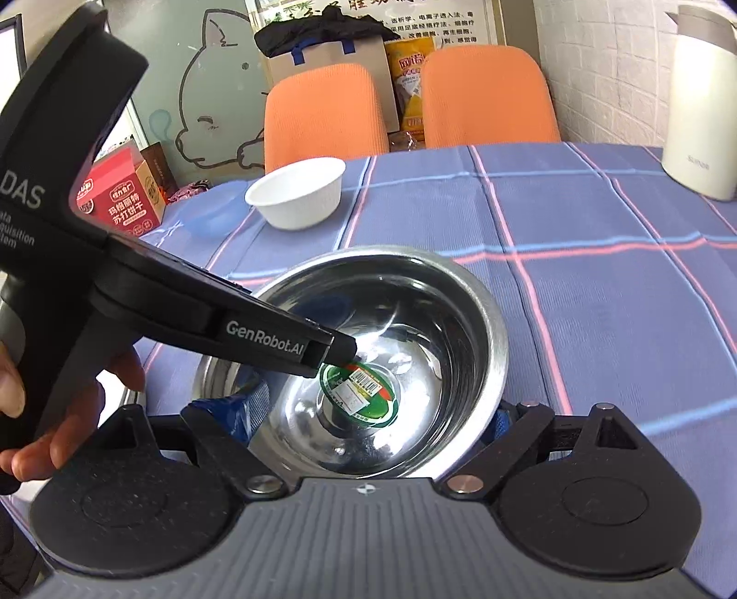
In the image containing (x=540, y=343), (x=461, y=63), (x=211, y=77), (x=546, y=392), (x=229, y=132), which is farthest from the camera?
(x=229, y=132)

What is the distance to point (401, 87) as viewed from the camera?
1041 millimetres

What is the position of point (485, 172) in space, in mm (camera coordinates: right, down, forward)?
(139, -154, 377)

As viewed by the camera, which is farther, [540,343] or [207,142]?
[207,142]

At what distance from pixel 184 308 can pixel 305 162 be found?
35.0 cm

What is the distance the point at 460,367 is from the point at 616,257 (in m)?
0.20

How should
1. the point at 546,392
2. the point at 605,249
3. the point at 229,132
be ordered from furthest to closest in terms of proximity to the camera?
the point at 229,132 > the point at 605,249 > the point at 546,392

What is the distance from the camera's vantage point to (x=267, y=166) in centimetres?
91.4

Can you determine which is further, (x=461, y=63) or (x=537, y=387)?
(x=461, y=63)

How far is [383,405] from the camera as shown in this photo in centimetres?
14.3

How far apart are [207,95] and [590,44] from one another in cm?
150.0

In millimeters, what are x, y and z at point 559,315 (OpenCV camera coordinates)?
(125, 10, 200)

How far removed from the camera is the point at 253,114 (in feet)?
4.29

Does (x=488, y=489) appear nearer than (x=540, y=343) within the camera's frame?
Yes

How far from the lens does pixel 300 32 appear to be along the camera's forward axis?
887mm

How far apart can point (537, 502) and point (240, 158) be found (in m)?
1.71

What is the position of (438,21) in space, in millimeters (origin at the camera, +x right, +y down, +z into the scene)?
(253, -1019, 932)

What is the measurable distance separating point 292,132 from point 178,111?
3.077 ft

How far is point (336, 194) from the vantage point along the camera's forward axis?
344 millimetres

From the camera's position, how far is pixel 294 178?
392 millimetres

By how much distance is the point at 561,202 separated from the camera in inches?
11.78

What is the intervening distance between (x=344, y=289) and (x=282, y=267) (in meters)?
0.15

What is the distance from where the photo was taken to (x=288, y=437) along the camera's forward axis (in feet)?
0.46
